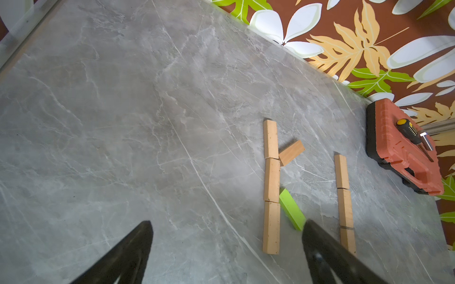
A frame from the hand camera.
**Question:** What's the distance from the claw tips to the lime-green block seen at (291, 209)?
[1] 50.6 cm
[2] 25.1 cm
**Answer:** [2]

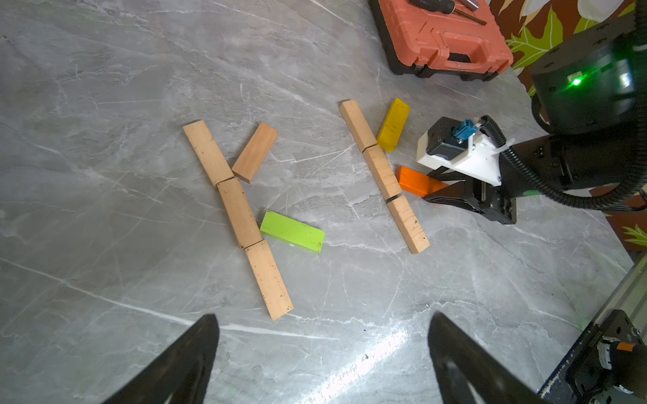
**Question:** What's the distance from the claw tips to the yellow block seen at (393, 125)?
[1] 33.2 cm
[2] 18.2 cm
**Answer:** [1]

